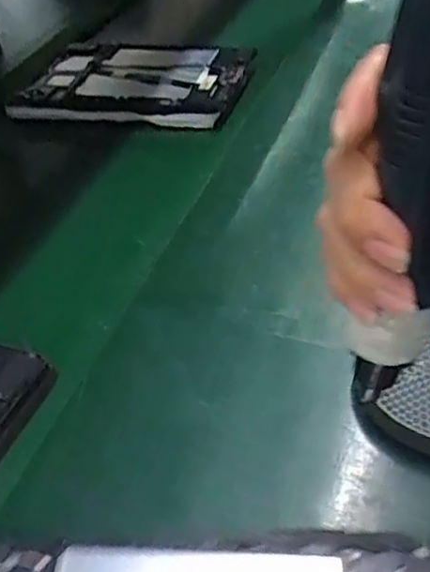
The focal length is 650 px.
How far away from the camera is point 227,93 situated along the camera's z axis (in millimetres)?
670

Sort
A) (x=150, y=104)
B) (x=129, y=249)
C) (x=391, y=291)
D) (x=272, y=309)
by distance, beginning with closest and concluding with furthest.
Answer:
1. (x=391, y=291)
2. (x=272, y=309)
3. (x=129, y=249)
4. (x=150, y=104)

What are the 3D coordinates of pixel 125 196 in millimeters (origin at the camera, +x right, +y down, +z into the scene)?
(-88, -87, 643)

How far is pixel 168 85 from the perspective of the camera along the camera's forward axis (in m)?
0.699

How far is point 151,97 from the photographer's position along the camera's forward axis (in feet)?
2.235

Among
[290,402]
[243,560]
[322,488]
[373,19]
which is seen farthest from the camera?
[373,19]

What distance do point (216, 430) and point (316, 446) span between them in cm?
6.2

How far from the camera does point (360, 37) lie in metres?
0.776

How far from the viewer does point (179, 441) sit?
1.261 ft

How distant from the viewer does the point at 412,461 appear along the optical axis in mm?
369

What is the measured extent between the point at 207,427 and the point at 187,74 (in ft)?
1.484

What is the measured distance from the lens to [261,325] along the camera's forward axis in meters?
0.455

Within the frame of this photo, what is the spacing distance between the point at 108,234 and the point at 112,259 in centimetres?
5.2

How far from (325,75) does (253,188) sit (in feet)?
0.710

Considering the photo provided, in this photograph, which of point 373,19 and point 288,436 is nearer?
point 288,436

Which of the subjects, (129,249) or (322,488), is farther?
(129,249)

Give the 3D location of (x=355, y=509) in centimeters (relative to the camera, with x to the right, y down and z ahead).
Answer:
(7.7, 12.3, 34.8)

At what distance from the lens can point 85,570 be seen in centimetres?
29.6

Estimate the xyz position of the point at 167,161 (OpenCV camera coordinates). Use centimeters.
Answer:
(-4.8, -12.5, 66.4)

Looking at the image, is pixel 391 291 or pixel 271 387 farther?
pixel 271 387

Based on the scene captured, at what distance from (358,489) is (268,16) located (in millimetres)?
830

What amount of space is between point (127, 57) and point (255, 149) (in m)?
0.262

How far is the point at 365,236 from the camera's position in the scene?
8.83 inches
